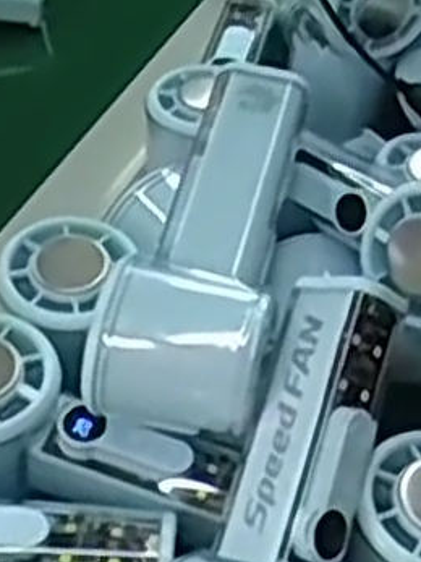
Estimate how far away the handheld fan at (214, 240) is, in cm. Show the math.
Edges: (240, 63), (158, 427)
Actual size ~ 14.1 cm
Size in the image = sqrt((240 - 158)**2 + (427 - 63)**2) = 373 px
Focal length ~ 1160 px
Distance = focal length * actual size / size in the image = 1160 * 14.1 / 373 = 43.8 cm
